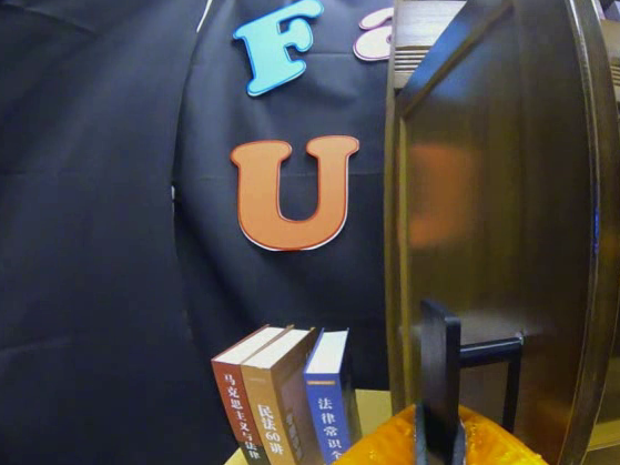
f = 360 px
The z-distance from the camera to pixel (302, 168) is 32 inches.
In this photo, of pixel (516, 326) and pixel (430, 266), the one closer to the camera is pixel (516, 326).
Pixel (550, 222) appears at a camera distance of 4 inches.
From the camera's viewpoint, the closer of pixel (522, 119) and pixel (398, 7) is pixel (522, 119).
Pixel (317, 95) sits 32 inches from the camera.
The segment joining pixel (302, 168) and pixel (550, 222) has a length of 29 inches.
